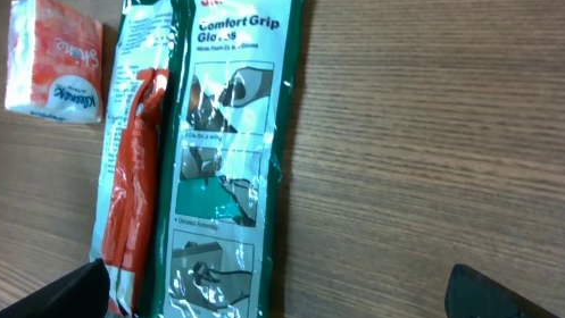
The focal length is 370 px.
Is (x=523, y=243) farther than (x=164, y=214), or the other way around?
(x=164, y=214)

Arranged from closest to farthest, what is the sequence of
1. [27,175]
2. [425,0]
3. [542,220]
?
[542,220], [425,0], [27,175]

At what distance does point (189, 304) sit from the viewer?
202mm

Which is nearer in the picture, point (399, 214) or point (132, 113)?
point (399, 214)

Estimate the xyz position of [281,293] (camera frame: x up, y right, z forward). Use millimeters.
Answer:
(-71, -1, 196)

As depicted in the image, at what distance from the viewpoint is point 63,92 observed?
0.747 feet

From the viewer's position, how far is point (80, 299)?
0.082 m

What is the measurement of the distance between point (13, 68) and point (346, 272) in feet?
0.753

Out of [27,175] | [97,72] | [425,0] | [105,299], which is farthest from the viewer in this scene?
[27,175]

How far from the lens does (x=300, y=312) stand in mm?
192

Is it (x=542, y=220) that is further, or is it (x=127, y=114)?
(x=127, y=114)

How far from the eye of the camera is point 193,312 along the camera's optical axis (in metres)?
0.201

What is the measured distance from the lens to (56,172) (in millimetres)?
280

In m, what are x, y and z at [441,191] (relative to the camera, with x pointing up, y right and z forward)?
(-0.014, 0.071, 0.166)

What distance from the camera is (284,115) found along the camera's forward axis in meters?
0.191

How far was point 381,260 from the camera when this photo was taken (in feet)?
0.576

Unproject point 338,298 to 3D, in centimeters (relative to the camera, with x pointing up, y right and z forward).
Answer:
(-6.8, 2.7, 18.4)

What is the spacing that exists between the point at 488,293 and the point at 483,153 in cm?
9.7

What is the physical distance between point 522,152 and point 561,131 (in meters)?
0.016

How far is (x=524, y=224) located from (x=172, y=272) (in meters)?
0.174

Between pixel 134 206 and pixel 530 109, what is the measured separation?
205 millimetres

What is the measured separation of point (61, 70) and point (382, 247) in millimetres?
216

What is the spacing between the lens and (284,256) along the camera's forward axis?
0.197 m
